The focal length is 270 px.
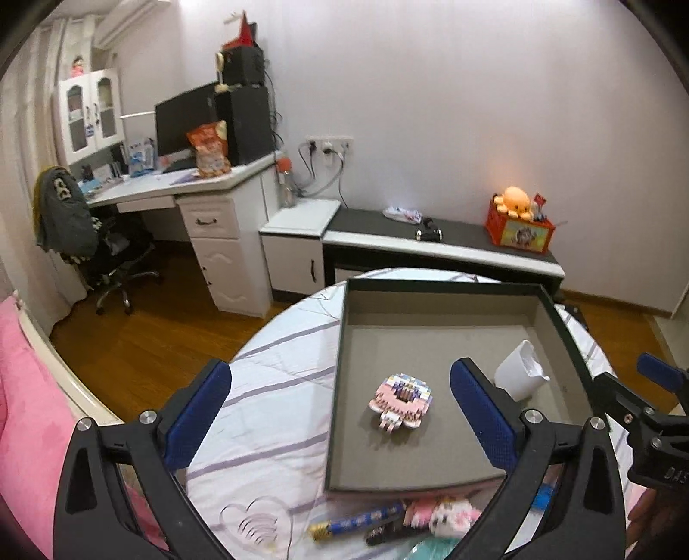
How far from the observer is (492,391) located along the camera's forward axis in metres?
0.08

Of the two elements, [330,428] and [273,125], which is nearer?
[330,428]

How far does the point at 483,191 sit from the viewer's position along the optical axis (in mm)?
1166

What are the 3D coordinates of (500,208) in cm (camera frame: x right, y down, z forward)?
(74.1, -34.3, 101.5)

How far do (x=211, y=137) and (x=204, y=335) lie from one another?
3.084 ft

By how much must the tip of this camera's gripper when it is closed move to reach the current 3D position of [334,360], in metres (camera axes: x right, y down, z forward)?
(-0.004, 0.052, 0.162)

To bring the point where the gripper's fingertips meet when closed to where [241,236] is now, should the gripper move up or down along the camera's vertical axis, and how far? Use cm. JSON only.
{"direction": "up", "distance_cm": 23.0}

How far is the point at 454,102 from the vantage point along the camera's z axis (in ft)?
3.09

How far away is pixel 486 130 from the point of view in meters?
0.98

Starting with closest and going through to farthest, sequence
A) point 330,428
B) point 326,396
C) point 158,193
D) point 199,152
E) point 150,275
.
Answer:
1. point 330,428
2. point 326,396
3. point 199,152
4. point 158,193
5. point 150,275

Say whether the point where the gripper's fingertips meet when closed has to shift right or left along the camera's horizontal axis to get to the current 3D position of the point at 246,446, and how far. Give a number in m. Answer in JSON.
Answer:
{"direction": "left", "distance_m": 0.086}

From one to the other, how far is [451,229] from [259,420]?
1.23m

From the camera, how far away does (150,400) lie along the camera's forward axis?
0.90 m

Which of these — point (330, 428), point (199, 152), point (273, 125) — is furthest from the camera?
point (273, 125)

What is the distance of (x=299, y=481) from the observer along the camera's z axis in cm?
18.3

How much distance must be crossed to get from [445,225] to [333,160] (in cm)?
65.4

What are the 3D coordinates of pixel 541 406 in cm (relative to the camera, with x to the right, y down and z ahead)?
(23.0, 14.0, 21.1)

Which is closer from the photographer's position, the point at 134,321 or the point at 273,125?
the point at 273,125

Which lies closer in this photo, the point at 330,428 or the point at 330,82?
the point at 330,428

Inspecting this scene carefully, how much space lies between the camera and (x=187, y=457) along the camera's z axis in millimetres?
63

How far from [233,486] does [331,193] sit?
1383 mm

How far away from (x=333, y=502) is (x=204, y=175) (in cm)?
112.7

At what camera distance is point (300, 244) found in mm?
1163

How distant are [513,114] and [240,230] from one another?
1393mm

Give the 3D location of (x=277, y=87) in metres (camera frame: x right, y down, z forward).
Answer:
(-0.309, -1.001, 1.059)

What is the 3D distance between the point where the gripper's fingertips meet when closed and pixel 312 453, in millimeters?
144

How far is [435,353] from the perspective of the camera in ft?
0.94
